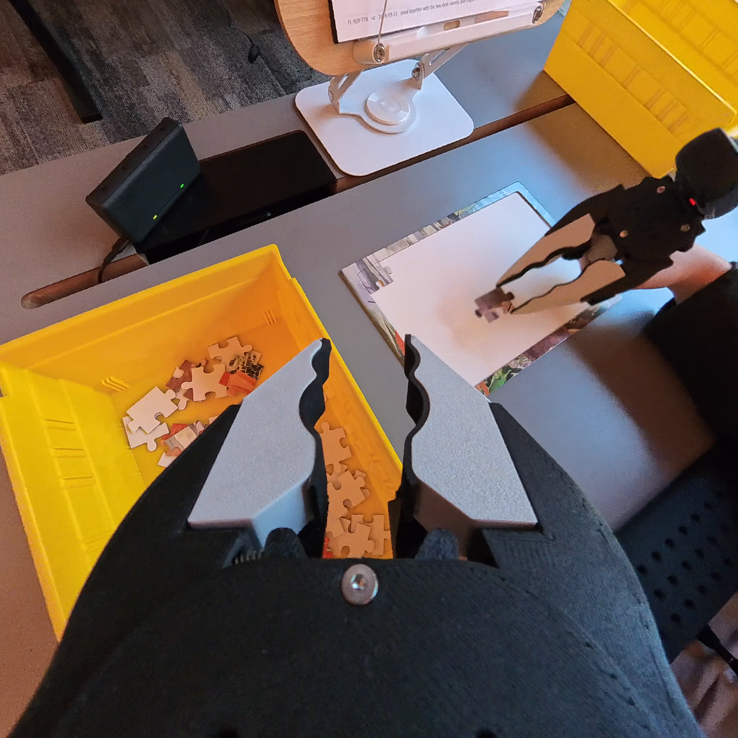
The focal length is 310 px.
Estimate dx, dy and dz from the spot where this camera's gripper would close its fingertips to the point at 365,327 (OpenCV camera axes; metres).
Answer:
(-0.003, -0.033, 0.202)

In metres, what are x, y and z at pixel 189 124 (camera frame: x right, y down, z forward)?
(-0.234, -0.318, 0.403)

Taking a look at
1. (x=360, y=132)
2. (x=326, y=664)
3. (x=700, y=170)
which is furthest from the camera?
(x=360, y=132)

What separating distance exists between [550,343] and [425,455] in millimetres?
367

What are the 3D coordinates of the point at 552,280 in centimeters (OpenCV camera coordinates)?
(23.8, -11.5, 40.0)

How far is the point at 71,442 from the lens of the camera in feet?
0.768

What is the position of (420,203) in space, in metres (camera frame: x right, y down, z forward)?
(0.068, -0.220, 0.411)

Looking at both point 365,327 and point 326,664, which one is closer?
point 326,664

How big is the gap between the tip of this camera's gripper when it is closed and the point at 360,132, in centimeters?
41.8

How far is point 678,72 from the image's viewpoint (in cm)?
39.5

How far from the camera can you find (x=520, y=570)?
5.5 cm

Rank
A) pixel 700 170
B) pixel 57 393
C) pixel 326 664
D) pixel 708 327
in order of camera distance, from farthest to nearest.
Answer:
pixel 708 327 → pixel 57 393 → pixel 700 170 → pixel 326 664

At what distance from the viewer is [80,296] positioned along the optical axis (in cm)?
32.4

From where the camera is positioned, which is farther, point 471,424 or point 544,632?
point 471,424

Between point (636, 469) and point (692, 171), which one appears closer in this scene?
point (692, 171)

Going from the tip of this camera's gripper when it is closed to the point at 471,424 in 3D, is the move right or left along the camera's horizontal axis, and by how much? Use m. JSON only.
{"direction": "right", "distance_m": 0.029}

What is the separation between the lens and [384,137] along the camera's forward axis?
1.416 ft

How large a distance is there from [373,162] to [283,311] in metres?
0.257

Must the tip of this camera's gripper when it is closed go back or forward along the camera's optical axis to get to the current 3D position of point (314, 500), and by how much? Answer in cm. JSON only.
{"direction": "back", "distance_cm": 7.8}

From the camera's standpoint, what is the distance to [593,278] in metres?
0.303

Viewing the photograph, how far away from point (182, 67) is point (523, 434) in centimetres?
204.4

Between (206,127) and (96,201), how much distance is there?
0.198m

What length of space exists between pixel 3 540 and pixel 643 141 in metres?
0.885

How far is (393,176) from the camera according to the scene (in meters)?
0.418

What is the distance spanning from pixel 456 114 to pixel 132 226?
46.2 centimetres

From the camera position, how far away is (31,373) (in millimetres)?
230

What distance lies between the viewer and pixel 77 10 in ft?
4.532
